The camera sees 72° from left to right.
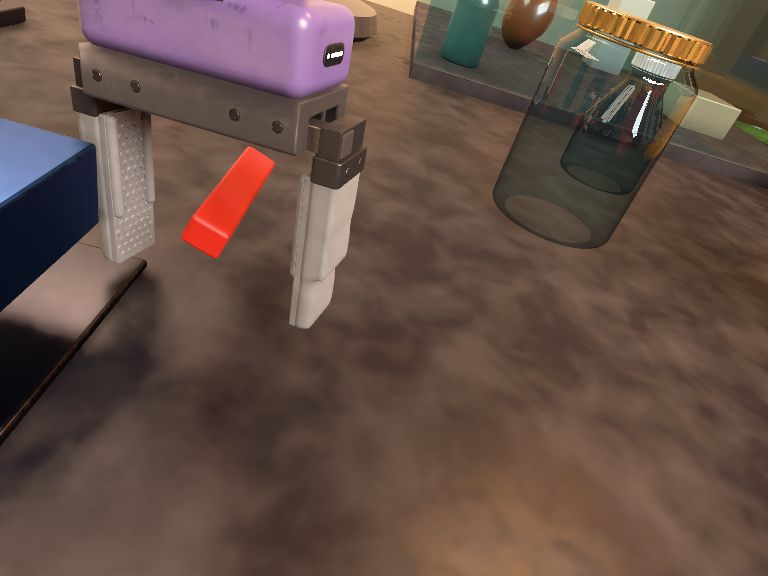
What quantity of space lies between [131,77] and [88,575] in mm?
175

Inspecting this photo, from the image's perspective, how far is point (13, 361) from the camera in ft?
0.705

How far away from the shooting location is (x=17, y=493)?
0.179 m

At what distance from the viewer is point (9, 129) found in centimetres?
21.1

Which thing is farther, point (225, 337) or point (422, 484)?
point (225, 337)

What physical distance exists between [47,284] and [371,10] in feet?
2.914

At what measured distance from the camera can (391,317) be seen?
0.316 meters

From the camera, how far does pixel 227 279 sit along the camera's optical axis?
11.87 inches

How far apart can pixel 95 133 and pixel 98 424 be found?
0.125 metres

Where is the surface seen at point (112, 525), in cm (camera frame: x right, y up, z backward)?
(-9.3, -8.1, -17.9)

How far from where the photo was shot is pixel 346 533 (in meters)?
0.199

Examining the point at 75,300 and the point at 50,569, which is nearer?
the point at 50,569

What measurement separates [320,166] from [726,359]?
347mm

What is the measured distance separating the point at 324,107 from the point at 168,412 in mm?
141

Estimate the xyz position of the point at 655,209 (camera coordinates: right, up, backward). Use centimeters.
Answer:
(32.7, 9.5, -63.1)

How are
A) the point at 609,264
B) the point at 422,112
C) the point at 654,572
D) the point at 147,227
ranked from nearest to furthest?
1. the point at 654,572
2. the point at 147,227
3. the point at 609,264
4. the point at 422,112

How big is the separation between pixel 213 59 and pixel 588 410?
25.7 cm

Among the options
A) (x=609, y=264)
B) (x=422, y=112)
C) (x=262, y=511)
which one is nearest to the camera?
(x=262, y=511)

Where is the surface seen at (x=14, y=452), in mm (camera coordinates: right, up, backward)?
(-134, -59, -189)

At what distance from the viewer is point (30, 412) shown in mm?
203

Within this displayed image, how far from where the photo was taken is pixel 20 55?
477mm

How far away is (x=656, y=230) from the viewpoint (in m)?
0.572
